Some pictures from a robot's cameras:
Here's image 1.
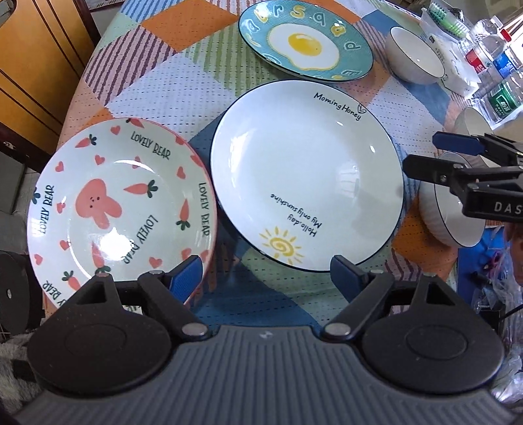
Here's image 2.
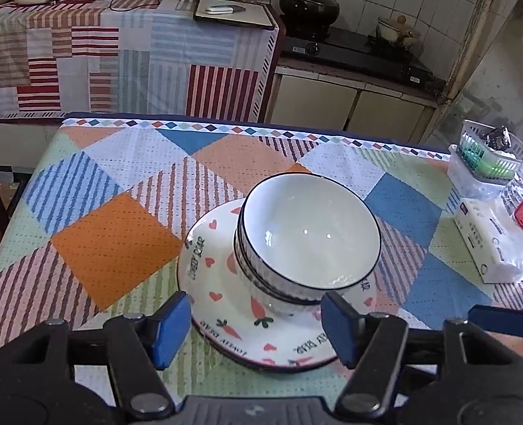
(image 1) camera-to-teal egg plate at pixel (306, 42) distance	299 mm
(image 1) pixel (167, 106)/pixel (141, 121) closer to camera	Pixel (141, 121)
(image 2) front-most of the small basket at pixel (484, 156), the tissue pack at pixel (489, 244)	The tissue pack
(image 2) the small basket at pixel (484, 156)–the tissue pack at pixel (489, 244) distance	177 mm
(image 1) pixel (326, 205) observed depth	237 mm
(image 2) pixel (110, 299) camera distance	336 mm
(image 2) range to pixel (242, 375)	309 mm
